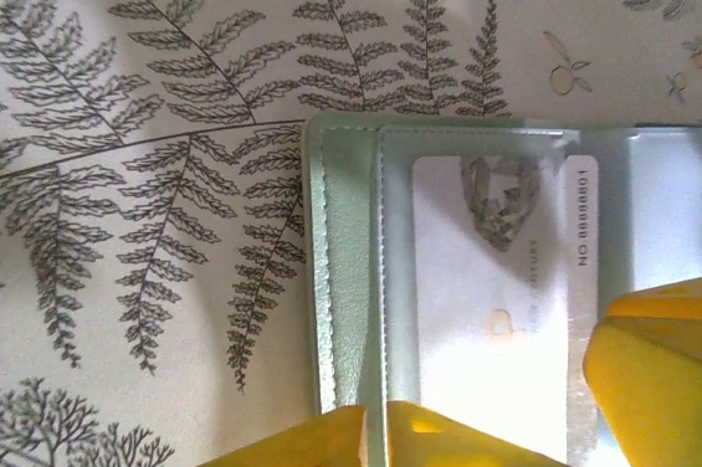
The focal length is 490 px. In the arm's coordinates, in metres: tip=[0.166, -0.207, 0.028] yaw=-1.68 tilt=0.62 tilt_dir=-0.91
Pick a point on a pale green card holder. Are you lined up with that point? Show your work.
Pale green card holder: at (675, 181)
Where the gripper would land if lowered vertically: (348, 405)
Error right in the image ≈ 0.088 m
Error up in the image ≈ 0.050 m
Image right, in the arm's axes = (cos(yaw), sin(yaw)) = (cos(-1.68), sin(-1.68)) = (-0.109, -0.994)
Image up, in the arm's axes = (-sin(yaw), cos(yaw)) = (0.994, -0.109)
Move = error right × image right + error up × image up = 0.088 × (-0.109, -0.994) + 0.050 × (0.994, -0.109) = (0.040, -0.093) m
Goal = tip + move = (0.166, -0.207) + (0.040, -0.093) = (0.206, -0.300) m
Distance to move = √(0.040² + (-0.093)²) = 0.101 m
Lined up (within 0.02 m)? 0.101 ≥ 0.02, so no
